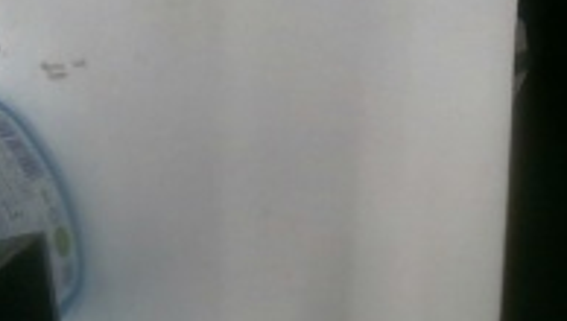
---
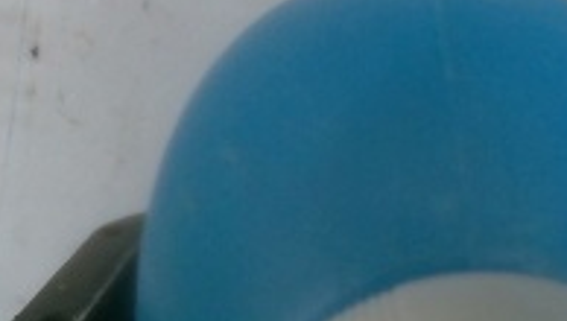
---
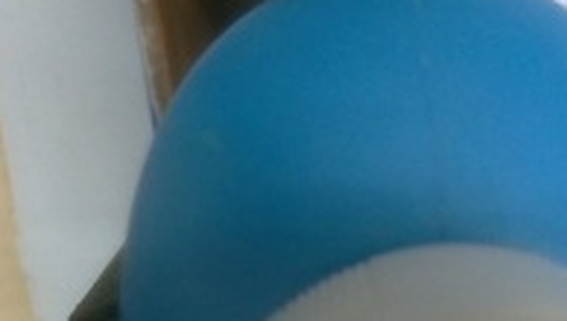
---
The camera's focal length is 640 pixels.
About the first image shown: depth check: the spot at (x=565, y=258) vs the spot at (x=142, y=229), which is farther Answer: The spot at (x=565, y=258)
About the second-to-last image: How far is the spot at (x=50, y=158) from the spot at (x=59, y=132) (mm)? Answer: 10 millimeters
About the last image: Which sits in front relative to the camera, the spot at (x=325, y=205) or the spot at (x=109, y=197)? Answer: The spot at (x=325, y=205)
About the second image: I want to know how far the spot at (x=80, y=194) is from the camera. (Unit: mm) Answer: 218 millimeters
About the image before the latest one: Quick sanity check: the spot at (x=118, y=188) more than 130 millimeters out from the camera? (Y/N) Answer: Y
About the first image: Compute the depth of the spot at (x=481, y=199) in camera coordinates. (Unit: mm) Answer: 231 millimeters
